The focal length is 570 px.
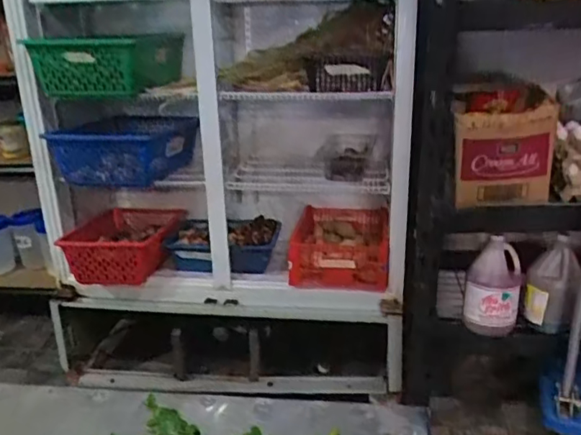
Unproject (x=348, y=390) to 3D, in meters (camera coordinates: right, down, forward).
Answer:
(0.206, 0.621, 2.037)

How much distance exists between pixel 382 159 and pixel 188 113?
2.658 feet

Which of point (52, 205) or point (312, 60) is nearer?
point (312, 60)

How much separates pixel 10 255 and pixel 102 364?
0.792 metres

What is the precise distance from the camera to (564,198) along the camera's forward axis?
166.0cm

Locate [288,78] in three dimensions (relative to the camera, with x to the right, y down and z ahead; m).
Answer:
(-0.007, -0.434, 1.800)

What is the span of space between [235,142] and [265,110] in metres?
0.221

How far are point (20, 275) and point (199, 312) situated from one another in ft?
3.461

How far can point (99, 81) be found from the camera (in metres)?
1.682

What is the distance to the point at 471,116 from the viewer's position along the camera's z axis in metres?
1.548

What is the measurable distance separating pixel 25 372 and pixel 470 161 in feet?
6.287

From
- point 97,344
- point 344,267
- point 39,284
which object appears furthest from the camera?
point 39,284

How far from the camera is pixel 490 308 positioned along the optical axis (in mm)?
1737

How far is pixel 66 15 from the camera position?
1.984 m

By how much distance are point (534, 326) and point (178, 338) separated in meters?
1.284

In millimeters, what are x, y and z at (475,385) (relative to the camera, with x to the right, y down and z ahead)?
(631, 575, 1945)

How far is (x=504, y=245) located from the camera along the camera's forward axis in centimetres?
177.5

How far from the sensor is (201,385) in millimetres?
2083

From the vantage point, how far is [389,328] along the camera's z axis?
6.355 ft

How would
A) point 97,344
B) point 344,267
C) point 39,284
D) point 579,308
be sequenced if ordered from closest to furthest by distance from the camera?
point 579,308
point 344,267
point 97,344
point 39,284

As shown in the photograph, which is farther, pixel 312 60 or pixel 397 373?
pixel 397 373

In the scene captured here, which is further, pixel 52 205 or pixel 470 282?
pixel 52 205

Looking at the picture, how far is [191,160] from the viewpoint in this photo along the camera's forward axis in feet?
7.141
